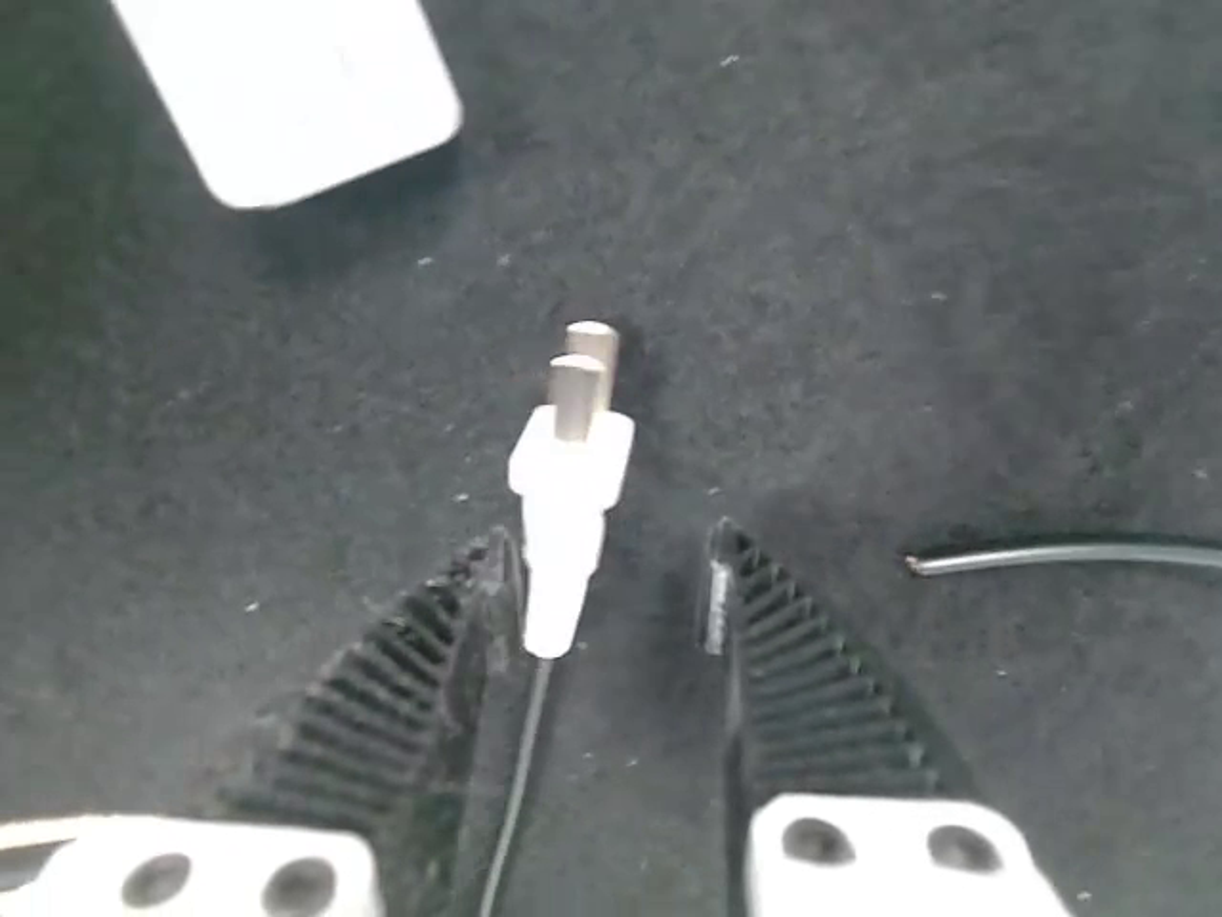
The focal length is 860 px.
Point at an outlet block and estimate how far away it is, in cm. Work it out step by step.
Position in the image: (285, 85)
Opposite edges: (163, 105), (461, 105)
Apparent span = 461 - 163 = 298 px
Physical span ~ 3.8 cm
Distance = focal length * physical span / apparent span = 860 * 3.8 / 298 = 11.0 cm
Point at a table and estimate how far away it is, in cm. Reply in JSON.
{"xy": [955, 230], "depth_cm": 12.9}
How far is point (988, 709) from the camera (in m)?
0.16
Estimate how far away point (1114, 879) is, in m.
0.17
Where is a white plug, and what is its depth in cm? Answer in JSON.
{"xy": [569, 480], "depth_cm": 11.4}
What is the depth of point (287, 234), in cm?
12.2
